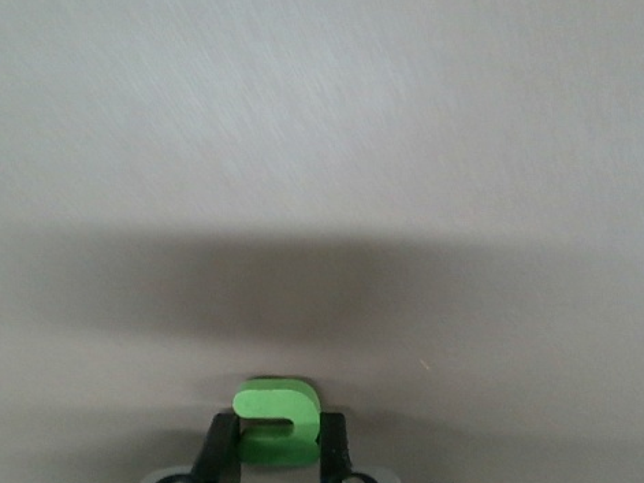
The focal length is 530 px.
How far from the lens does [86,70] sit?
148 millimetres

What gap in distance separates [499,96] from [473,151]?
0.017 meters

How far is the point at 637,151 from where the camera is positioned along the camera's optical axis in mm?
161

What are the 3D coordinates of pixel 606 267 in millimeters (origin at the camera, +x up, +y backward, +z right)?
(-8, -164, 88)

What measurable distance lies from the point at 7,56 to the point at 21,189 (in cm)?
3.7

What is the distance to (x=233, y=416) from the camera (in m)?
0.157

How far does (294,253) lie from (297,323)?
0.070ft

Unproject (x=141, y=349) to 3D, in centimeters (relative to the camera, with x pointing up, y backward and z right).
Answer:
(-3.2, -15.8, -5.4)

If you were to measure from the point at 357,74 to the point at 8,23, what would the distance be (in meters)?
0.099

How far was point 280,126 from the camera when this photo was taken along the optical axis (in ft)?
0.502

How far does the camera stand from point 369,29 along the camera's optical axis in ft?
0.498

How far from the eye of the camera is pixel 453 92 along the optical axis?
155 millimetres

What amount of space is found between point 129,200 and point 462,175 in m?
0.098

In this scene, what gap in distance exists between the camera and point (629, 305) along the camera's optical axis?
16.6 centimetres

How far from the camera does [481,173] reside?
0.159m

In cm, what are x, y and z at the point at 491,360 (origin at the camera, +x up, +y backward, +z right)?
(-3.7, -16.5, 5.3)

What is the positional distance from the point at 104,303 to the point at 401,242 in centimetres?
9.0

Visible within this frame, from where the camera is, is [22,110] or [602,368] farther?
[602,368]

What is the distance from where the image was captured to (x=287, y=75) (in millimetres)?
152
